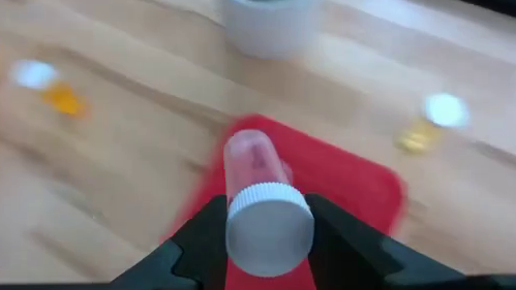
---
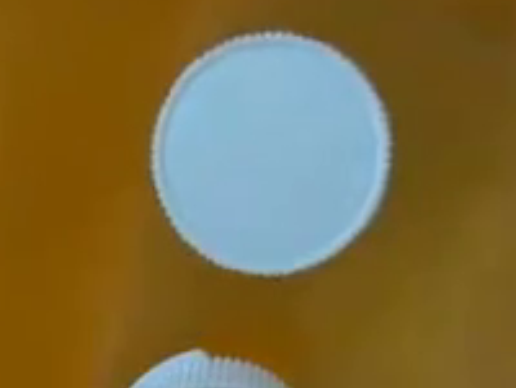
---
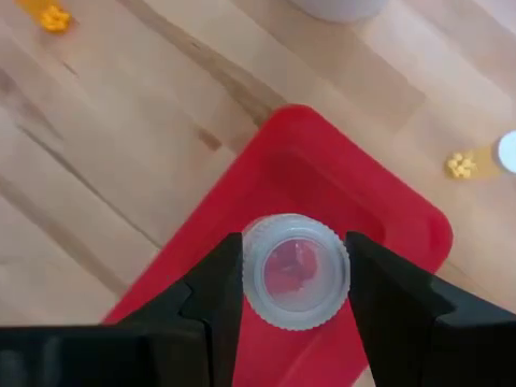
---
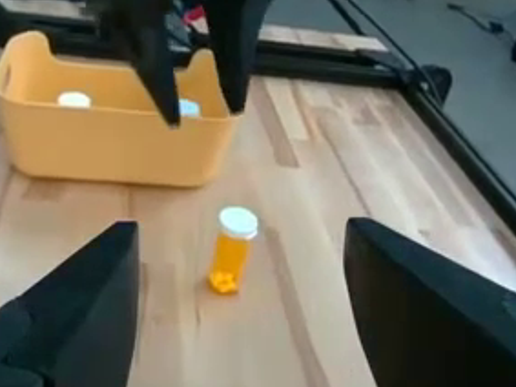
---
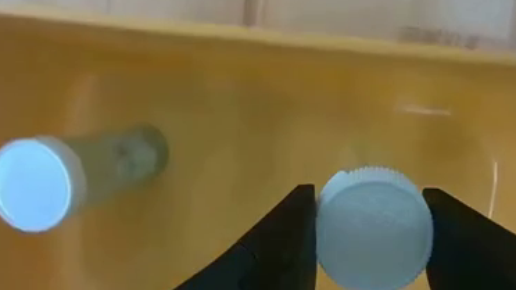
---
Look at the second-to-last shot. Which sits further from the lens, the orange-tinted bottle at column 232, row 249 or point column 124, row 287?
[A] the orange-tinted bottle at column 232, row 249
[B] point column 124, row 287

A

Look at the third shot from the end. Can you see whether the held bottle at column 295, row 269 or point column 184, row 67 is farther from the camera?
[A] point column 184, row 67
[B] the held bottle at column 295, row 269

A

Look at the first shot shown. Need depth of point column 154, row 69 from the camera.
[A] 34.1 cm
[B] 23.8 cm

A

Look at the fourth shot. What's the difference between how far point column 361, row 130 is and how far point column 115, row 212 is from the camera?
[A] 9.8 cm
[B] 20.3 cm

B

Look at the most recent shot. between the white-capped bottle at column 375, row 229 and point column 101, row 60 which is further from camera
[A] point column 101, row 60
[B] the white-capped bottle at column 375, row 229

A

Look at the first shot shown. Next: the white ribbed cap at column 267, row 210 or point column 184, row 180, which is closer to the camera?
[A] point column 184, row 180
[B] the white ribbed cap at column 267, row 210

B

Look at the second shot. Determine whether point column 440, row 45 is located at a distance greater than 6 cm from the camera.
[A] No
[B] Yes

B

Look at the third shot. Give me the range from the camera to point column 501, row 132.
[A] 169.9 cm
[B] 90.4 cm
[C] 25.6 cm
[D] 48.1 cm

C

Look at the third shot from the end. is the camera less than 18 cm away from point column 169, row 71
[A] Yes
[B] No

B

